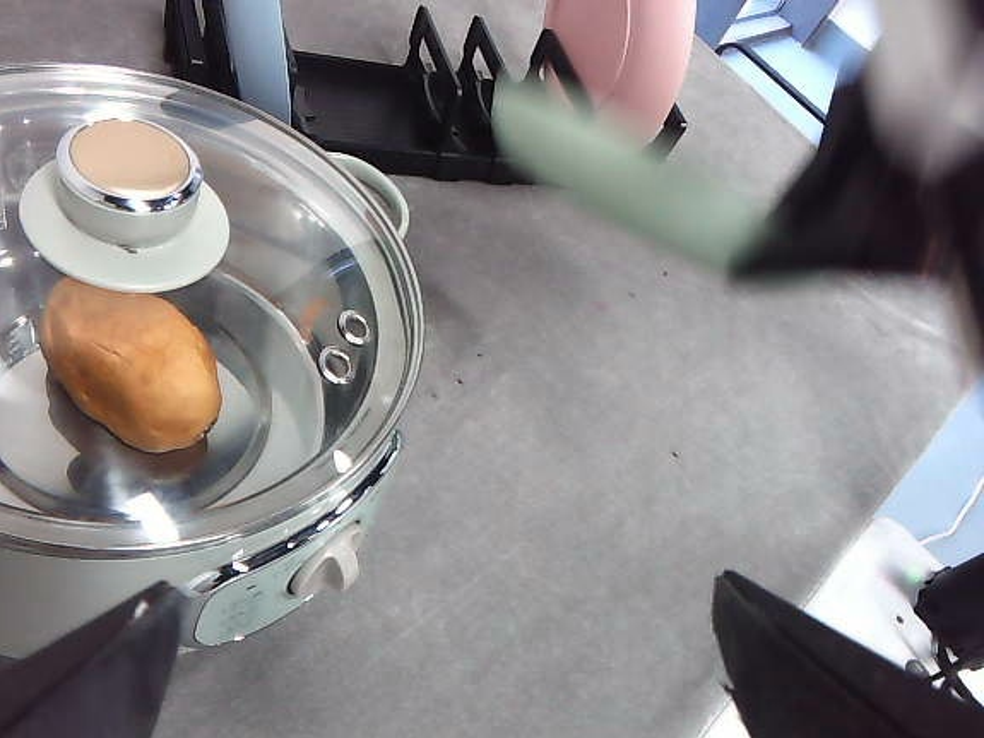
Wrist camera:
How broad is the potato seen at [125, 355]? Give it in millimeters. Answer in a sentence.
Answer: The width of the potato seen at [125, 355] is 62 mm.
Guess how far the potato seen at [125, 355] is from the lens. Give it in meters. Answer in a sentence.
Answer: The range from the camera to the potato seen at [125, 355] is 0.332 m.
